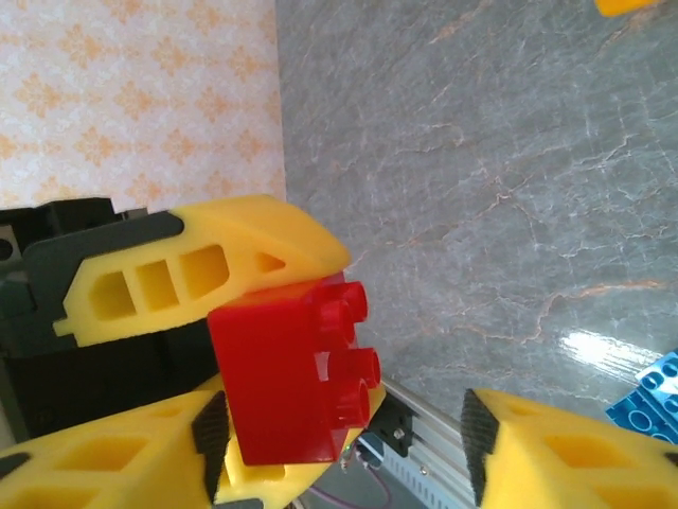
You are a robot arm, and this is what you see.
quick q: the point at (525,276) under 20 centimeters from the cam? no
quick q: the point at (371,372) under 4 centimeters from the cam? no
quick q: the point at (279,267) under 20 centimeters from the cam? yes
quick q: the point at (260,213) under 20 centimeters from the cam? yes
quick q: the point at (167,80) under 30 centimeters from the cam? no
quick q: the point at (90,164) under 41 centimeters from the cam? no
